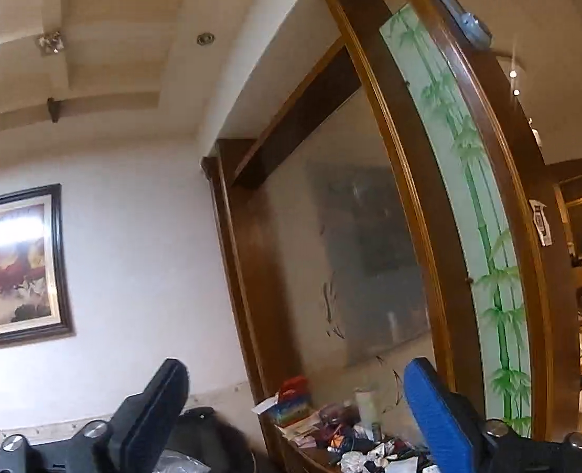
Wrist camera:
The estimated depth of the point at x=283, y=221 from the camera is 5 feet.
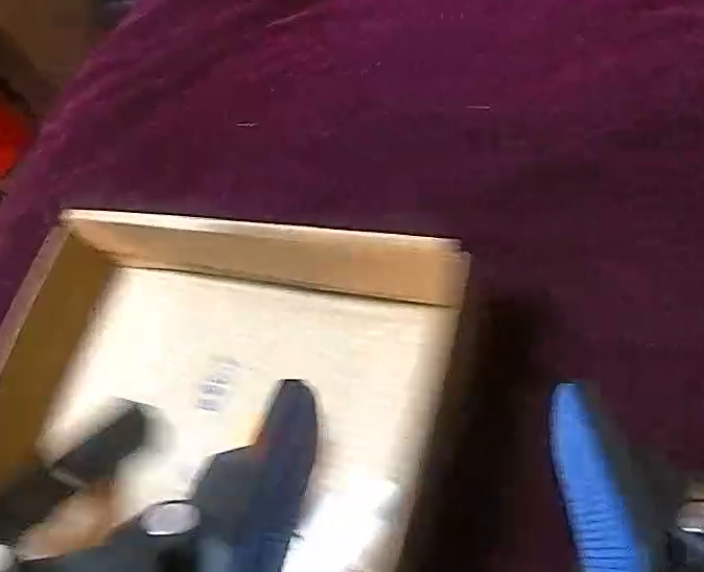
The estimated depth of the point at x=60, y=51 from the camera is 4 feet.
